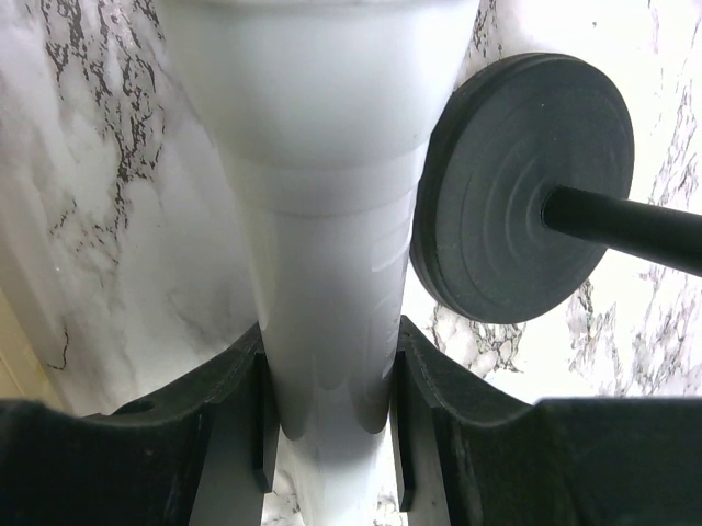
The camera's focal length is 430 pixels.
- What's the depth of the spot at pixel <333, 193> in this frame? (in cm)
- ~6.5cm
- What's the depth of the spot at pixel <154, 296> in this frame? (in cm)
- ~13.3cm
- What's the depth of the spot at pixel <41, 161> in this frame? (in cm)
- ~10.9cm
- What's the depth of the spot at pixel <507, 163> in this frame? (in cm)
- ~15.1cm
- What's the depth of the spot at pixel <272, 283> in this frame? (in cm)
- ~8.1cm
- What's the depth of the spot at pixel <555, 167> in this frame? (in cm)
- ~15.9cm
